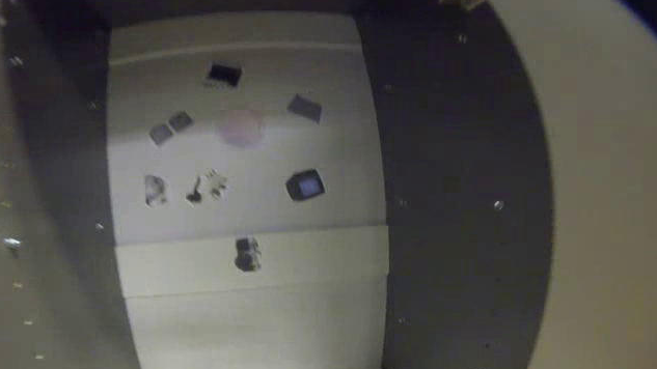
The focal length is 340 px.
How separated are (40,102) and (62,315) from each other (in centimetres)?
21.5

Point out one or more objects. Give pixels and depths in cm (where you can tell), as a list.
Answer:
- cabinet door (620, 273)
- open cabinet (464, 273): 28.5 cm

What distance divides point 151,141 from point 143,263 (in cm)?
18.0

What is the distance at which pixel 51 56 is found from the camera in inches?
8.69

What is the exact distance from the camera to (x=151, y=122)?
392 millimetres

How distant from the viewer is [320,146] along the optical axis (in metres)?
0.446

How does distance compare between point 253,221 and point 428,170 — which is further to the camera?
point 253,221

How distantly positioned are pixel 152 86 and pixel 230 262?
0.291m

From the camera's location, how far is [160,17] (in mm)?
405

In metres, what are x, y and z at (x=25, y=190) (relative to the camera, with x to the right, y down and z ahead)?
(-0.217, -0.012, 0.179)

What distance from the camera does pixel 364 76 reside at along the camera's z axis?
1.557ft

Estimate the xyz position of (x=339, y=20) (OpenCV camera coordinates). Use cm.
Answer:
(3.4, -29.9, 47.9)

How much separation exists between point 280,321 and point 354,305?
10.3 cm

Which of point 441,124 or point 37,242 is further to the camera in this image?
point 441,124

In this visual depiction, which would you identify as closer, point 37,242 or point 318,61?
point 37,242

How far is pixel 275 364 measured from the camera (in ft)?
1.270

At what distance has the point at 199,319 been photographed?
37.1cm

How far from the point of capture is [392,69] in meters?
0.397
